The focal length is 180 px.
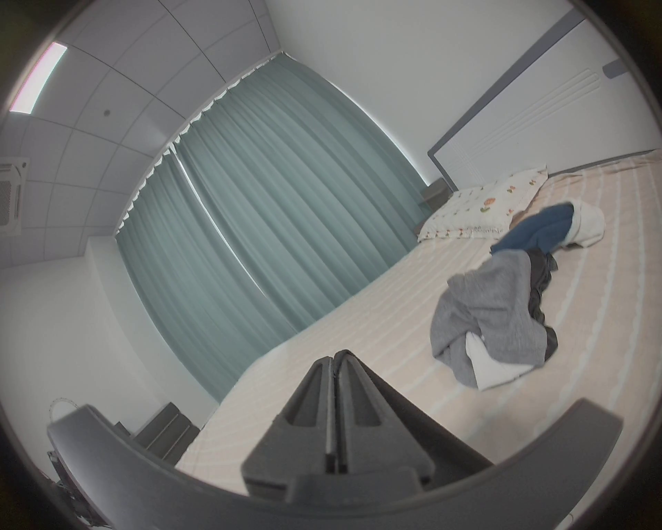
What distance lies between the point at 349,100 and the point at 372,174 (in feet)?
2.541

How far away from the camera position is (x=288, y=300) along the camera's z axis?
1.507m

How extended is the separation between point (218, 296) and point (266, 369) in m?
0.973

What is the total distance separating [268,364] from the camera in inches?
39.44

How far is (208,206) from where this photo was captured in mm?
1447

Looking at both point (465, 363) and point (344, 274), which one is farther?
point (344, 274)

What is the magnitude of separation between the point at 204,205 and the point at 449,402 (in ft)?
6.656

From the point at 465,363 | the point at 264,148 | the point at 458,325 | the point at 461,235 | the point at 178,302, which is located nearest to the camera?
the point at 465,363

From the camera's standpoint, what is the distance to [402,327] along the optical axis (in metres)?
0.497

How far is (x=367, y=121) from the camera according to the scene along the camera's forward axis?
1.292 m

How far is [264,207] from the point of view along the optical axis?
1.426 m

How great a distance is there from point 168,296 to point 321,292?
1777 mm

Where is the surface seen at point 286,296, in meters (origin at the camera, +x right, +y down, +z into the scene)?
(-0.375, 0.269, 1.503)

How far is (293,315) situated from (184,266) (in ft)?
4.117

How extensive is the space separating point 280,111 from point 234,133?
0.495m

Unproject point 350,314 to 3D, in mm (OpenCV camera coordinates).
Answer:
(105, 249, 886)

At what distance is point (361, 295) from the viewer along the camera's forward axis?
41.70 inches

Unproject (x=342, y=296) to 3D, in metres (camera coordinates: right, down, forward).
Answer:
(0.100, 0.261, 1.482)

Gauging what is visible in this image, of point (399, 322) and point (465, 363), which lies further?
point (399, 322)

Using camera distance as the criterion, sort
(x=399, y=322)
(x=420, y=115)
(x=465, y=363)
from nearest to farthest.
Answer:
(x=465, y=363) → (x=399, y=322) → (x=420, y=115)

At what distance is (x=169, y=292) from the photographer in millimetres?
1577

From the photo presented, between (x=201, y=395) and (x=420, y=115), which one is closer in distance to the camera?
(x=420, y=115)

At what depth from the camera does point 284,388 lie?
605mm
